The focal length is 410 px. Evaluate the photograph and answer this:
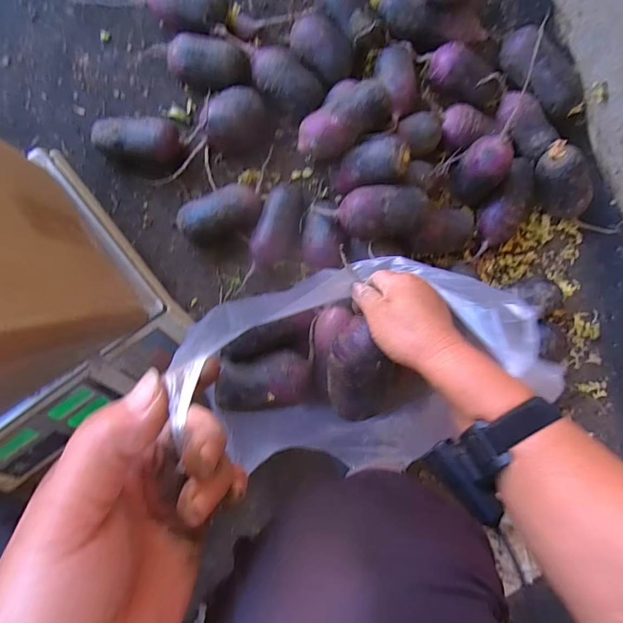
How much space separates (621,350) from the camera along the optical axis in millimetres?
671

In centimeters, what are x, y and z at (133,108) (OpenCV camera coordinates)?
(-25.1, -28.6, 57.5)

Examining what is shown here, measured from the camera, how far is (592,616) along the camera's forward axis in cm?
24.4

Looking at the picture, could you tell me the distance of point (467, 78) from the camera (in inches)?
22.60

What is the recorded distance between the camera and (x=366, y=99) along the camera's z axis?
0.501 meters

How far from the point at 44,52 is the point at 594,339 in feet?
3.030

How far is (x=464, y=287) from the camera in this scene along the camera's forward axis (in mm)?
377

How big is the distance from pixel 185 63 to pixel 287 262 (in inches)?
11.38

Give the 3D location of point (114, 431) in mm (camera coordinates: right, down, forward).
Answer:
(-69, 42, 142)

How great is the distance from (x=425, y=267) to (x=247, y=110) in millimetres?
326

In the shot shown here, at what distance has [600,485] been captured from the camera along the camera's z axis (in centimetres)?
25.8

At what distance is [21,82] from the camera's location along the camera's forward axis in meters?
0.554

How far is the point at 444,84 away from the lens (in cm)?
58.5

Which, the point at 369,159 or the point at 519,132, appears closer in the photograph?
the point at 369,159

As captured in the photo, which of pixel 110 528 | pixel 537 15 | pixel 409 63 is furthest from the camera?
pixel 537 15

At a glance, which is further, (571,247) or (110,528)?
(571,247)

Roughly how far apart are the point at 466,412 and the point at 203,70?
0.518 metres

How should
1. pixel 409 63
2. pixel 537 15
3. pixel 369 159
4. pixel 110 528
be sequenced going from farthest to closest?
pixel 537 15 → pixel 409 63 → pixel 369 159 → pixel 110 528

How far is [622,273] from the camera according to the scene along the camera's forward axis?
647 mm

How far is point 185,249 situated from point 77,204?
15.3 cm

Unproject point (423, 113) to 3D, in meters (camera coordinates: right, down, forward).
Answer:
(0.156, -0.278, 0.570)

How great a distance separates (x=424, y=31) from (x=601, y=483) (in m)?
0.589

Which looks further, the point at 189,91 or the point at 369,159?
the point at 189,91
